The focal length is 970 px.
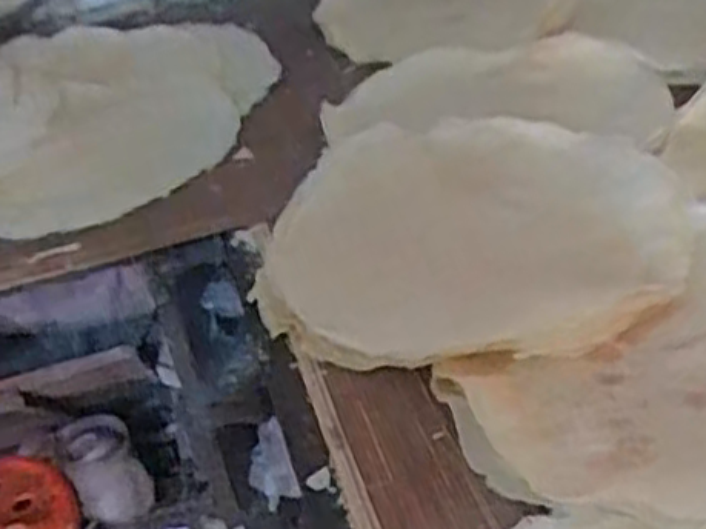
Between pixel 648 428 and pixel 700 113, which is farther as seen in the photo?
pixel 700 113

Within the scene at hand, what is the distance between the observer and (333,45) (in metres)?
1.210

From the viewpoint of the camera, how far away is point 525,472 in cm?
62.1

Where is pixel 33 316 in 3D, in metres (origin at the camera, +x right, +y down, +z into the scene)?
(-0.460, 0.074, 1.399)

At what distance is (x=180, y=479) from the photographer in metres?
1.631

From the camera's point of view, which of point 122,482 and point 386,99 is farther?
point 122,482

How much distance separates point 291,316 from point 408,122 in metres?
0.297

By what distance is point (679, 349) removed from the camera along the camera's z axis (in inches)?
27.90

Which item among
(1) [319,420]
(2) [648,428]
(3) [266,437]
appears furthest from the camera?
(3) [266,437]

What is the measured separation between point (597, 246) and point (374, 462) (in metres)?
0.300

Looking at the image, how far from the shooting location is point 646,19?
1.253m

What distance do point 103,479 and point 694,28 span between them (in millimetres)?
1110

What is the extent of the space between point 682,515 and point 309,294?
1.173ft

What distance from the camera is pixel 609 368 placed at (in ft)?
2.285

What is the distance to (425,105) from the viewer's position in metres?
1.014

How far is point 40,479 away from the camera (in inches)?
47.53

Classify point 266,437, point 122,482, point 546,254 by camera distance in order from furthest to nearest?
point 122,482 > point 266,437 > point 546,254

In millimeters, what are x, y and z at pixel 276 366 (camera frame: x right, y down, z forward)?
(-62, 83, 785)

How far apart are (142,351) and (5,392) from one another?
200mm

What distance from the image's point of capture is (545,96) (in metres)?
1.067

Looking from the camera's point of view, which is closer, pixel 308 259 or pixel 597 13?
pixel 308 259

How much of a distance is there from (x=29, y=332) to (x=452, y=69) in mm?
769

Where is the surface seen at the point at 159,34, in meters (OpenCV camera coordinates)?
(-0.268, -0.318, 1.343)
